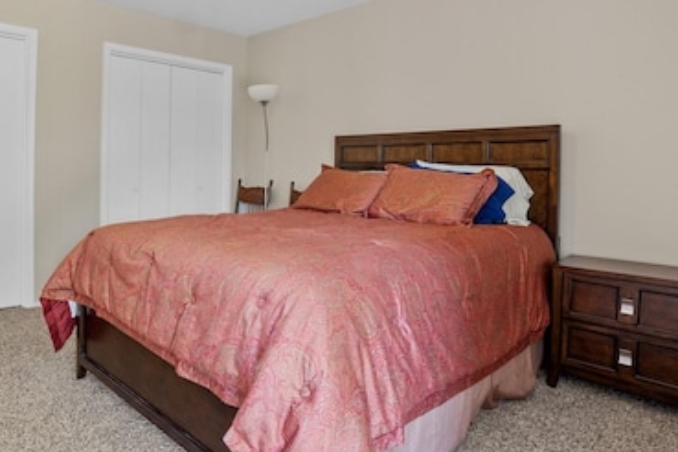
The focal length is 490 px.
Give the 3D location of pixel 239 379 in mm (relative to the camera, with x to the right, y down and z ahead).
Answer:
(-313, 454, 1510)

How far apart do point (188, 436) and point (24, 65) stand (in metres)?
3.08

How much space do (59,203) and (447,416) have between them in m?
3.20

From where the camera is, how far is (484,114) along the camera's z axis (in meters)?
3.39

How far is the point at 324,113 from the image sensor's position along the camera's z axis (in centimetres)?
426

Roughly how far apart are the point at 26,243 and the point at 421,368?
10.5 ft

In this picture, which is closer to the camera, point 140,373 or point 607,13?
point 140,373

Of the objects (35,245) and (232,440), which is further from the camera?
(35,245)

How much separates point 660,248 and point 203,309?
2439 mm

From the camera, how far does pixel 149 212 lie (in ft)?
14.3

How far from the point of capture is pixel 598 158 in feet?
9.94

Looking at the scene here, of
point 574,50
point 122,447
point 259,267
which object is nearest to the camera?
point 259,267

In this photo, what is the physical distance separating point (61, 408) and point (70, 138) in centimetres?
231

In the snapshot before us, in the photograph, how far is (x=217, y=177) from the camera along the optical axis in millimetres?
4860

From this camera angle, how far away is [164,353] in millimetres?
1761

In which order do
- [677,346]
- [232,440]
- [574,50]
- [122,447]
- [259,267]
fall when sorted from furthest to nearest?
1. [574,50]
2. [677,346]
3. [122,447]
4. [259,267]
5. [232,440]

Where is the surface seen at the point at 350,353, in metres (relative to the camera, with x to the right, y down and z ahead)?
(0.01, 0.34, 1.41)

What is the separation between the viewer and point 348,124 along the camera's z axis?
410cm

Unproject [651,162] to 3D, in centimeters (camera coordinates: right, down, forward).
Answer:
(159, -36, 287)

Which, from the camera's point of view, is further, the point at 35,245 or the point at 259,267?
the point at 35,245

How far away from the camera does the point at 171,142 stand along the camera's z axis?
443cm

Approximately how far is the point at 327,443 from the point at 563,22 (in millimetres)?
2802

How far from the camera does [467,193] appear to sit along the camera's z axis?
2.79 metres
